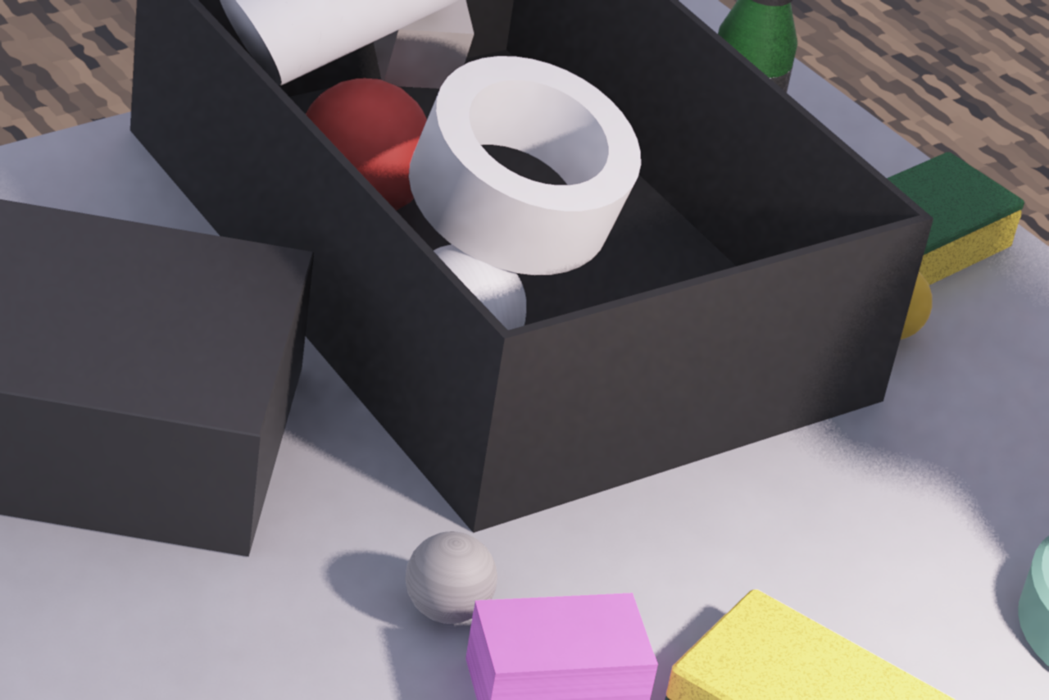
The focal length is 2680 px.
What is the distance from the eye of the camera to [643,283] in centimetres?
148.7

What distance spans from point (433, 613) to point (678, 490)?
0.576ft

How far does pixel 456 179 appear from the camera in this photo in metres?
1.348

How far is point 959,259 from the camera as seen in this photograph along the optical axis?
153.3 centimetres

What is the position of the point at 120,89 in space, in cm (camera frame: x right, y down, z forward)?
(-45.6, -29.4, 303.0)

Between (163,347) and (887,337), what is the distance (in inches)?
15.18

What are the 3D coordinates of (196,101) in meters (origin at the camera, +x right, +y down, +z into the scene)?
(-0.179, -0.135, 1.458)

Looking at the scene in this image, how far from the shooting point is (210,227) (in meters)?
1.480

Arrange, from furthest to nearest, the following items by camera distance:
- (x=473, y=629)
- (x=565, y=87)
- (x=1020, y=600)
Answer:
(x=565, y=87), (x=1020, y=600), (x=473, y=629)

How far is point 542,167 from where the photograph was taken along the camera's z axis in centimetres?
156.6

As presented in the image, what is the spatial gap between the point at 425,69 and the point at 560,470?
0.950 ft

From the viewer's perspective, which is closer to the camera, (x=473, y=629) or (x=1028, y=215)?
(x=473, y=629)

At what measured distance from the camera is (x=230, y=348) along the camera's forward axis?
4.179 ft

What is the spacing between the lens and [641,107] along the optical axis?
1.555 m

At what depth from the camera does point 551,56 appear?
162.4cm

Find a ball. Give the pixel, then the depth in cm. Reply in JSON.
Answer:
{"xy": [450, 576], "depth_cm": 122.6}

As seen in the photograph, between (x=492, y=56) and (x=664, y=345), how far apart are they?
40.8cm

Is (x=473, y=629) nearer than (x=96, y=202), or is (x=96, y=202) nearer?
(x=473, y=629)
